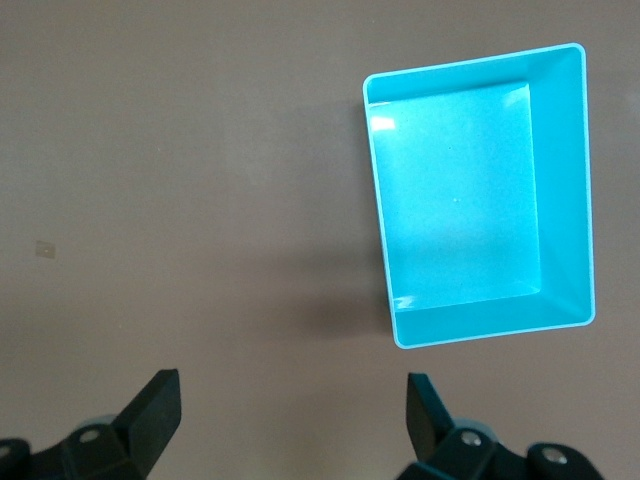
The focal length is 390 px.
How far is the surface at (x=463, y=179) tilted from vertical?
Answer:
Approx. 90 degrees.
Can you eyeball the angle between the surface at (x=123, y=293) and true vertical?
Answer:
Approx. 90 degrees.
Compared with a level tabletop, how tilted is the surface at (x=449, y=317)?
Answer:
Approx. 87 degrees.
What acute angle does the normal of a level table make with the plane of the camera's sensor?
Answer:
Approx. 81 degrees.
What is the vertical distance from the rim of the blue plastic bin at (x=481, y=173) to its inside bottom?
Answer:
Approx. 96 millimetres.
